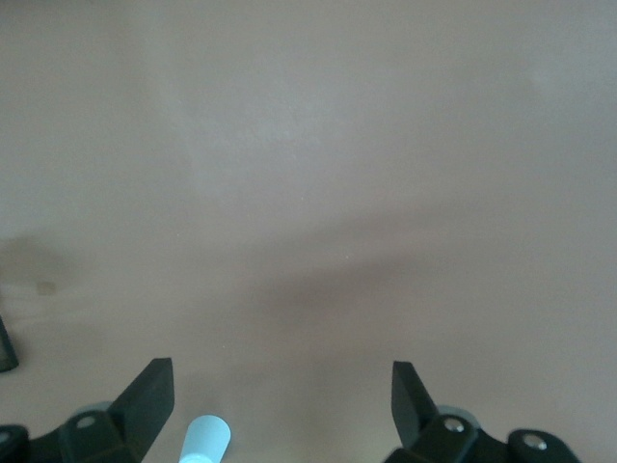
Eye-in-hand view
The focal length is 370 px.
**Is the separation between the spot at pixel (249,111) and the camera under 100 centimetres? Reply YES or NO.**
YES

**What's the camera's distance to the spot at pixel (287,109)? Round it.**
Approximately 56 centimetres

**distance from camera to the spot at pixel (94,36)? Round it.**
Approximately 54 centimetres

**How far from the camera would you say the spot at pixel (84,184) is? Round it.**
Approximately 58 centimetres

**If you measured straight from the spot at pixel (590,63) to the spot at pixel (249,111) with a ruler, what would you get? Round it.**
Approximately 52 centimetres

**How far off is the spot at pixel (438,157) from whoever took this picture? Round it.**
Approximately 58 centimetres

